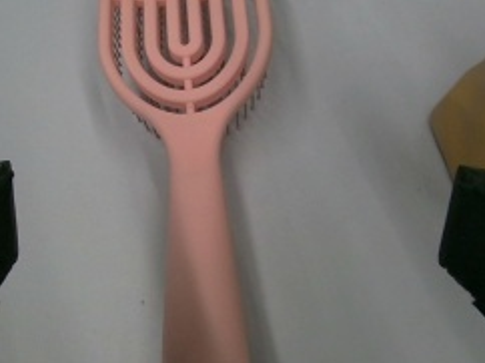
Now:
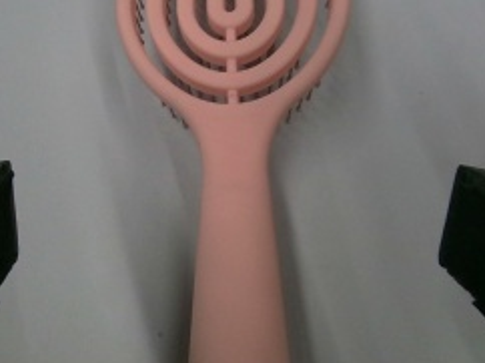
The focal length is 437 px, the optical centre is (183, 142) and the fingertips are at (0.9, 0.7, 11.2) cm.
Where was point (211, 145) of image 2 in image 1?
[176, 148]
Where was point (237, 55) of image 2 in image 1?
[192, 76]
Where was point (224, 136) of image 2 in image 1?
[186, 140]
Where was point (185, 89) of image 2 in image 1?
[155, 105]
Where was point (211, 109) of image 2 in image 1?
[175, 119]
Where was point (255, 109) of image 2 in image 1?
[208, 116]
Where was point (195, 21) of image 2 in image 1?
[159, 53]
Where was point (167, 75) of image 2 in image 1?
[141, 96]
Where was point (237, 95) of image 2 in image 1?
[194, 106]
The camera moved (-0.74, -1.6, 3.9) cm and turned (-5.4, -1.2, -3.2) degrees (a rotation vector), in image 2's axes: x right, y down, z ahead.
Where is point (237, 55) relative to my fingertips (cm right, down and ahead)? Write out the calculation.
In image 1: (192, 76)
Lens distortion: small
With the camera's turn undone = (192, 76) rotated by (5.4, 1.2, 3.2) degrees = (206, 34)
Disparity in x = 206 − 237 = -31 px
Pixels from centre = 206 − 183 = 23 px
Depth = (focal length × move right − pixels from centre × move ahead) / disparity = (437 × (-0.74) − 23 × 3.9) / (-31) = (-323.38 − 89.7) / (-31) = -413.08 / (-31) = 13.3 cm
Right of the camera = (x − centre x) × depth / focal length = (237 − 183) × 13.3 / 437 = 1.6 cm
Down from the camera = (y − centre y) × depth / focal length = (55 − 142) × 13.3 / 437 = -2.6 cm
Offset = (right, down, depth) − fingertips = (1.6, -2.6, 13.3) − (0.9, 0.7, 11.2) = (0.7, -3.3, 2.1) cm
If I closed now, would that point be between the fingertips? no
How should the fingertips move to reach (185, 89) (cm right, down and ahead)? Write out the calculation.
In image 1: (155, 105)
Lens distortion: small
With the camera's turn undone = (155, 105) rotated by (5.4, 1.2, 3.2) degrees = (167, 62)
Disparity in y = 62 − 89 = -27 px
Pixels from centre = 62 − 142 = -80 px
Depth = (focal length × move down − pixels from centre × move ahead) / disparity = (437 × (-1.6) − (-80) × 3.9) / (-27) = (-699.2 − (-312)) / (-27) = -387.2 / (-27) = 14.3 cm
Right of the camera = (x − centre x) × depth / focal length = (185 − 183) × 14.3 / 437 = 0.1 cm
Down from the camera = (y − centre y) × depth / focal length = (89 − 142) × 14.3 / 437 = -1.7 cm
Offset = (right, down, depth) − fingertips = (0.1, -1.7, 14.3) − (0.9, 0.7, 11.2) = (-0.8, -2.4, 3.1) cm
If I closed now, would that point be between the fingertips? no
